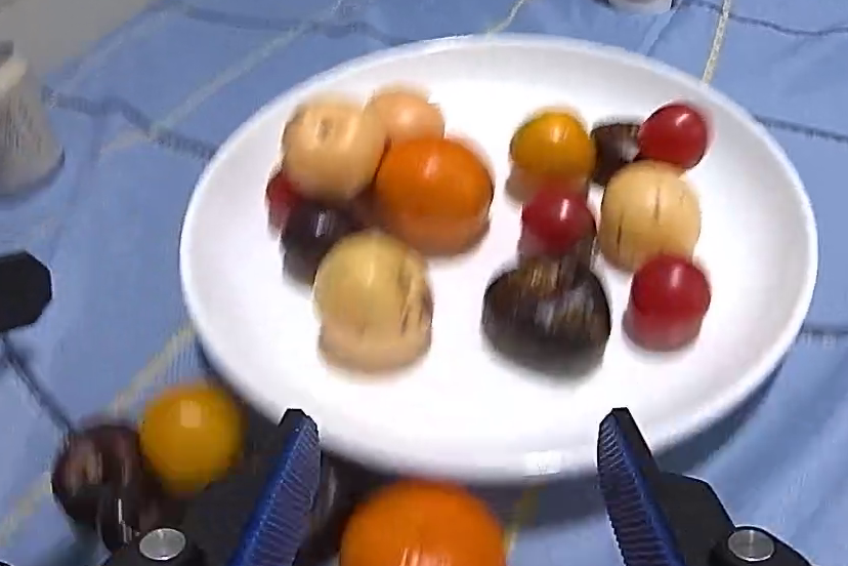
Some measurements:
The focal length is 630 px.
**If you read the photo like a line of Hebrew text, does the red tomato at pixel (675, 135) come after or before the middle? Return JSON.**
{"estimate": "before"}

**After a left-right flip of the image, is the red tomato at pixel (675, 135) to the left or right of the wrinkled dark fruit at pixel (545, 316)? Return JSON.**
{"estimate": "left"}

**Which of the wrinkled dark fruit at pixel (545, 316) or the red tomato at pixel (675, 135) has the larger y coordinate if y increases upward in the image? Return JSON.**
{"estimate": "the red tomato"}

